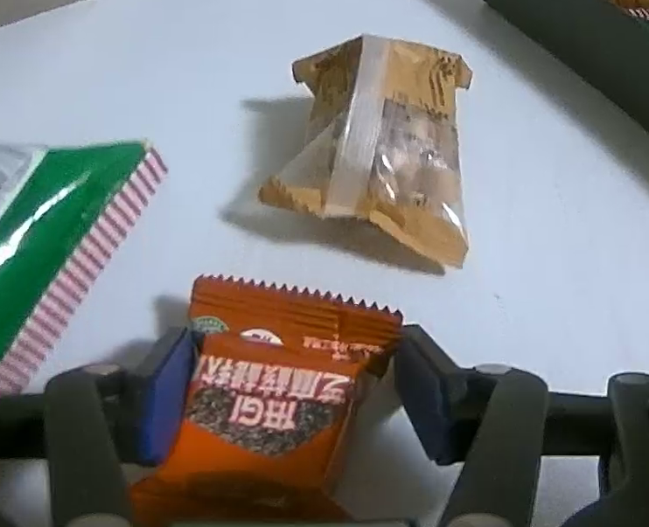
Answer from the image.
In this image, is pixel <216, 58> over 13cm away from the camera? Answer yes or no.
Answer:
Yes
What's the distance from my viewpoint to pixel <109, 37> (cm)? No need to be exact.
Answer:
29cm
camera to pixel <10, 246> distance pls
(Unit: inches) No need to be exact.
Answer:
5in
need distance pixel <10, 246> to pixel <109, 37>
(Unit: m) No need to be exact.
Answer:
0.19m
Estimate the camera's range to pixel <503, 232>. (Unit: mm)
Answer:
202mm
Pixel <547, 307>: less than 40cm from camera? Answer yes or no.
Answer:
Yes
